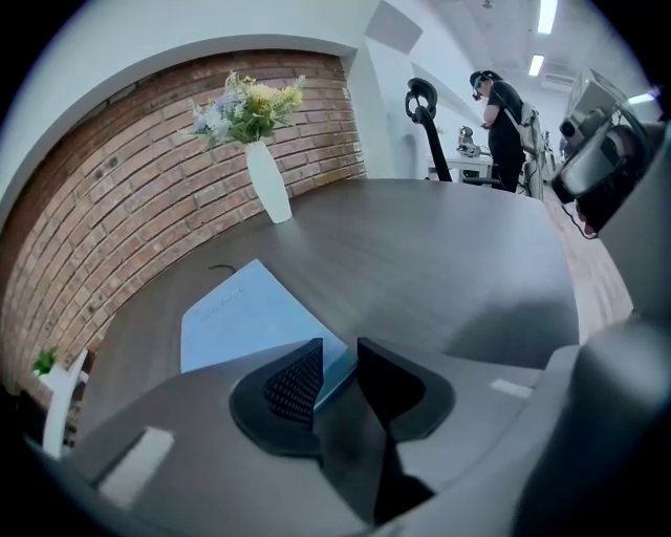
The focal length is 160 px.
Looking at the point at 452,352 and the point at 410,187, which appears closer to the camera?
the point at 452,352

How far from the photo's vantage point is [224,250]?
1.162 feet

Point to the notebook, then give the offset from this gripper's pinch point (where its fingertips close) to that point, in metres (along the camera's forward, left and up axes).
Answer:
[236, 320], offset (0.032, 0.112, -0.003)

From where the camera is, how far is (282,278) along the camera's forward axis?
20.6 centimetres

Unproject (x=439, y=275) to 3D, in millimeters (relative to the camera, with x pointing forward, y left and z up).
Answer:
(149, -107, -10)

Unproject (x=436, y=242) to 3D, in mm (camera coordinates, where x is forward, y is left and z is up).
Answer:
(191, -133, 31)

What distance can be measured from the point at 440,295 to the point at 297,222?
1.083 ft

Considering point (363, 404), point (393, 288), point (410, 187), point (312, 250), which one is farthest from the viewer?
point (410, 187)

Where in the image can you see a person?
[509,116]

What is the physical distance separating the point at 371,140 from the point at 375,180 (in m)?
0.34

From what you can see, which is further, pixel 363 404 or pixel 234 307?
pixel 234 307

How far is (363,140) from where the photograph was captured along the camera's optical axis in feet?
2.31

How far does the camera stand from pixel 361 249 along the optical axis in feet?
0.72

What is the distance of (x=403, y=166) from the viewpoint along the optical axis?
2.343 ft

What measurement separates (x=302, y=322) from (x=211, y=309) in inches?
4.80

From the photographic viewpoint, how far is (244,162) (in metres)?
0.47

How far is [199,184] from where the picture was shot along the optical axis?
401 mm

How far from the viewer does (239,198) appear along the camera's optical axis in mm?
508

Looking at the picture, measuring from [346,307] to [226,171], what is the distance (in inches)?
24.53
